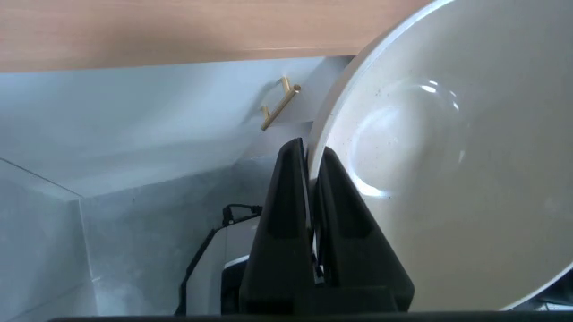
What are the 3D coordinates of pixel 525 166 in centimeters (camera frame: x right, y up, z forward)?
(14.7, 0.0, 17.8)

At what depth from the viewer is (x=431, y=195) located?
201 millimetres

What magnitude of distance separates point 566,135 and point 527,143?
0.02 m

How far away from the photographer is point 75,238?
2.395 ft

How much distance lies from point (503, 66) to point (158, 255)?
930 mm

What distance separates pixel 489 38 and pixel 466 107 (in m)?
0.04

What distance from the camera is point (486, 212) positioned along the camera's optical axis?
19.0cm

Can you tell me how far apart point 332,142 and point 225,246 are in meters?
0.62

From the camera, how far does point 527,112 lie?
169mm

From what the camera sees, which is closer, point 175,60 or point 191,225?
point 175,60

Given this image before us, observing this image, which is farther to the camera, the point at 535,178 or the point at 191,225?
the point at 191,225

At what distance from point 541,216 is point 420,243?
0.07 m

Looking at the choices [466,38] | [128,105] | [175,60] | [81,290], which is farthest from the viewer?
[81,290]

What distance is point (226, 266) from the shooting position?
705 millimetres

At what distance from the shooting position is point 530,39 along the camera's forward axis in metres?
0.14

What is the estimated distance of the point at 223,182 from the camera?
0.98 m

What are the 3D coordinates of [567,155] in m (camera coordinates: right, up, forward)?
(0.158, 0.007, 0.162)

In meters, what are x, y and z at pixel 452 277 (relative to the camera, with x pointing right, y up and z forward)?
(0.105, -0.070, 0.183)

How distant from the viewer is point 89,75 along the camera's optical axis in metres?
0.21

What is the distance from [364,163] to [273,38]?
0.13 metres

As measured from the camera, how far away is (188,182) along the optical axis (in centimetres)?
93.1

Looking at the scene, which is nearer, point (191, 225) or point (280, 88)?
point (280, 88)

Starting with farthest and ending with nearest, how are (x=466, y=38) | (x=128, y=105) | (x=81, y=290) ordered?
(x=81, y=290)
(x=128, y=105)
(x=466, y=38)
